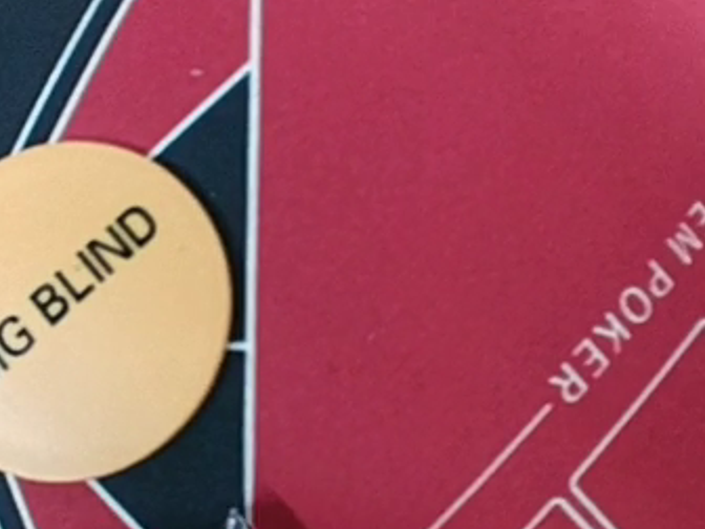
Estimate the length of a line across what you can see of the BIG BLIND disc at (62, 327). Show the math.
Actual size ≈ 4.9 cm
Edge pixels: (14, 473), (123, 146)
Apparent size = √((123 − 14)² + (473 − 146)²) = 345 px
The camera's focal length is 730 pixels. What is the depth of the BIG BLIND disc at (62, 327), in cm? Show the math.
Depth = focal length × actual size / apparent size = 730 × 4.9 / 345 = 10.4 cm
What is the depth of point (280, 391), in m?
0.10
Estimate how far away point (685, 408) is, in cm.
9.9
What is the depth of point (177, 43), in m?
0.10
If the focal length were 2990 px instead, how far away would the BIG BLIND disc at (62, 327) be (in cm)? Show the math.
Depth = focal length × actual size / apparent size = 2990 × 4.9 / 345 = 42.5 cm
